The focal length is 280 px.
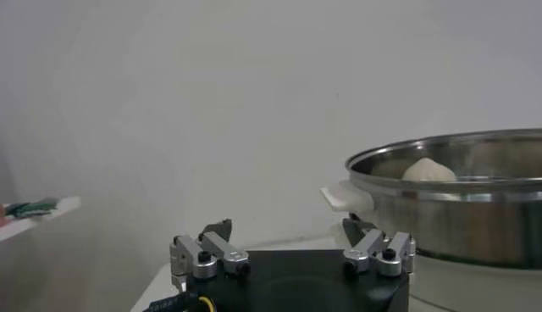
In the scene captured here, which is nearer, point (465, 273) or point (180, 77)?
point (465, 273)

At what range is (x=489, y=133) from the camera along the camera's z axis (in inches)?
16.81

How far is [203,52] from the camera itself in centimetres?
61.0

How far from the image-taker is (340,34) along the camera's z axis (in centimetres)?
60.7

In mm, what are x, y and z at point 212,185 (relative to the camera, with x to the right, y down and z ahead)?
(-139, 58, 660)

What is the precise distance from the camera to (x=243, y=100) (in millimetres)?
628

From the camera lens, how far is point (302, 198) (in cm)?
66.8

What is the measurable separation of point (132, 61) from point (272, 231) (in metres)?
0.503

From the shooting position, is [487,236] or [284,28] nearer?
[487,236]

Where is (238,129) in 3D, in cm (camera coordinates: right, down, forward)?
(-7.5, -7.1, 63.8)

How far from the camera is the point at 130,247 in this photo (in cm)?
68.5

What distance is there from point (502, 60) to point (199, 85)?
677 mm

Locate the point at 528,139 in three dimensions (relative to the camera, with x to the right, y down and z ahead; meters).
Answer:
(0.369, -0.030, 0.396)

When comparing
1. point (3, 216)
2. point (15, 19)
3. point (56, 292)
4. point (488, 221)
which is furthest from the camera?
point (56, 292)

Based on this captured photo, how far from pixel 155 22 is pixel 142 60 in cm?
8.5

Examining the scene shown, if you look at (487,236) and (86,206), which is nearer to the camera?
(487,236)

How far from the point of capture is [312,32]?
60.5 cm

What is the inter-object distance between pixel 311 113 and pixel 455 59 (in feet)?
1.117

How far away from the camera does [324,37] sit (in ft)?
1.992

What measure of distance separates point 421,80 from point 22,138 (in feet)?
3.020

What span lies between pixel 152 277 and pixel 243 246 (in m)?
0.245

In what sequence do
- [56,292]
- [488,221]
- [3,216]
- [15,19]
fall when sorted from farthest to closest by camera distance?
[56,292] → [15,19] → [3,216] → [488,221]

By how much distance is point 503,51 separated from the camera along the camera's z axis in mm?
613
